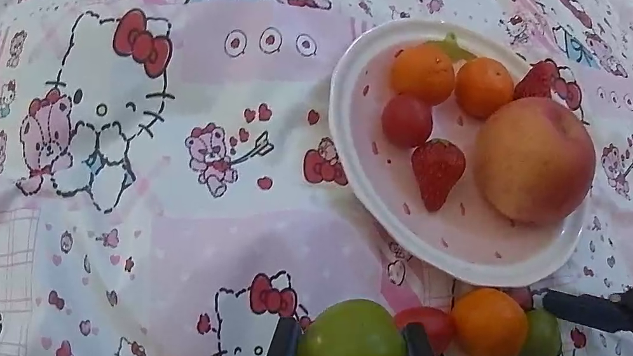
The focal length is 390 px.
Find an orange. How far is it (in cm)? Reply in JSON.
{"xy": [492, 325], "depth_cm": 18.7}
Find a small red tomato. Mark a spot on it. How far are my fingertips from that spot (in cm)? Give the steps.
Where the fingertips would meet: pixel (347, 335), depth ≈ 13.1 cm
Small red tomato: pixel (404, 116), depth ≈ 22.6 cm
Ahead = object depth − fingertip depth = 22.6 − 13.1 = 9.5 cm
Right of the fingertips ≈ 3.4 cm
Down from the fingertips ≈ -10.4 cm
Distance = √(ahead² + right² + down²) = √(9.5² + 3.4² + (-10.4)²) = 14.5 cm
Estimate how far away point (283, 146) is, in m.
0.222
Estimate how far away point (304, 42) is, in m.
0.230
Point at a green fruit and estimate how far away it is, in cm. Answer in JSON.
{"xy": [351, 354], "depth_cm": 10.1}
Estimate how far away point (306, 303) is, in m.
0.190
